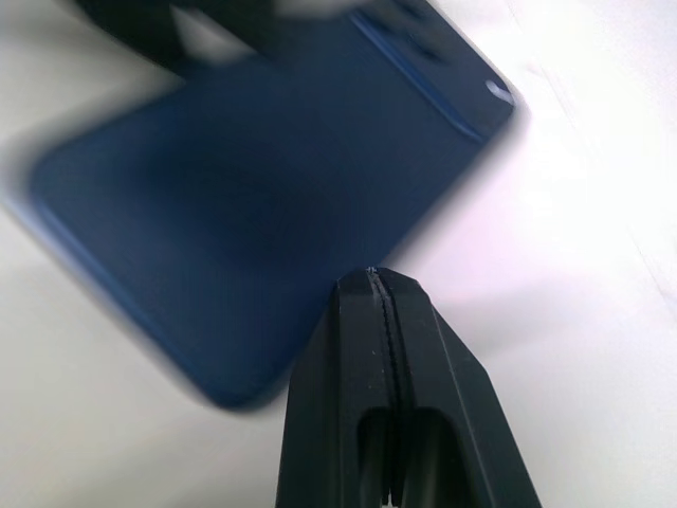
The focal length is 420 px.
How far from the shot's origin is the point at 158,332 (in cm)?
8.1

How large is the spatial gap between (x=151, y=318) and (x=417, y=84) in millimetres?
103

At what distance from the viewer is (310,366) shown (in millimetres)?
67

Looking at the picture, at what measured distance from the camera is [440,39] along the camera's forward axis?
143 millimetres

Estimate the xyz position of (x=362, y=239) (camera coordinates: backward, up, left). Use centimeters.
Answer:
(-10.3, 0.3, -0.7)

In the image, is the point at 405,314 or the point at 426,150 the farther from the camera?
the point at 426,150

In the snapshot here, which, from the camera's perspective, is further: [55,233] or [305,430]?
[55,233]

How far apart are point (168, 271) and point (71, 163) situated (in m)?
0.031

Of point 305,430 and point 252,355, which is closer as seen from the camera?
point 305,430

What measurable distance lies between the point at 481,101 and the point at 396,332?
101 mm

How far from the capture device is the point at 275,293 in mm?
90

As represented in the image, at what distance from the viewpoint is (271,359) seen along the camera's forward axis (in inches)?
3.33

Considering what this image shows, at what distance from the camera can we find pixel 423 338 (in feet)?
0.218

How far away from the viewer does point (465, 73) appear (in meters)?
0.140

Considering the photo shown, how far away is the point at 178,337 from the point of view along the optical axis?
82 millimetres

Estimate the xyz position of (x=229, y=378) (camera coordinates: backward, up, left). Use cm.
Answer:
(-8.1, -2.4, 2.0)

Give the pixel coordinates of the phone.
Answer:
(254, 201)
